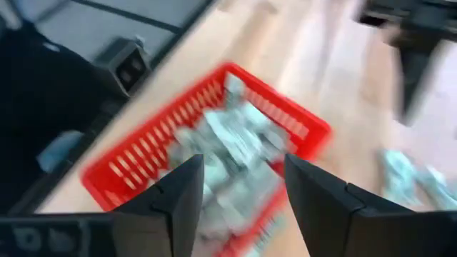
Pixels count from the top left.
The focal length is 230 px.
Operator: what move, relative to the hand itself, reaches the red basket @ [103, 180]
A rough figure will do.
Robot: Left 95mm, down 34mm, forward 40mm
